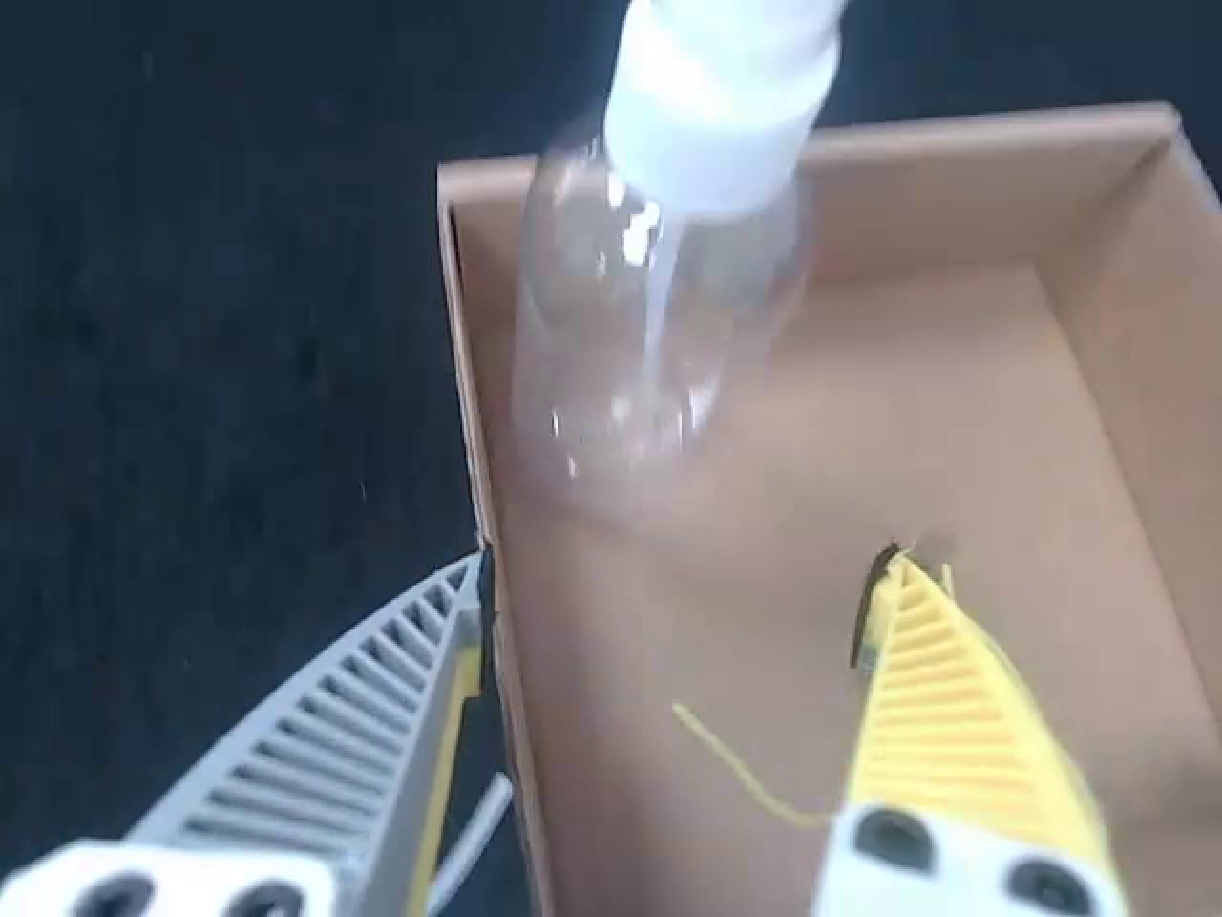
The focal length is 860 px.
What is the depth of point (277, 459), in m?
0.204
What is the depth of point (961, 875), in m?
0.073
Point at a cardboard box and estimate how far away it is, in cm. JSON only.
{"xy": [990, 386], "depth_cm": 22.4}
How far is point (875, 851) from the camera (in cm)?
7.6
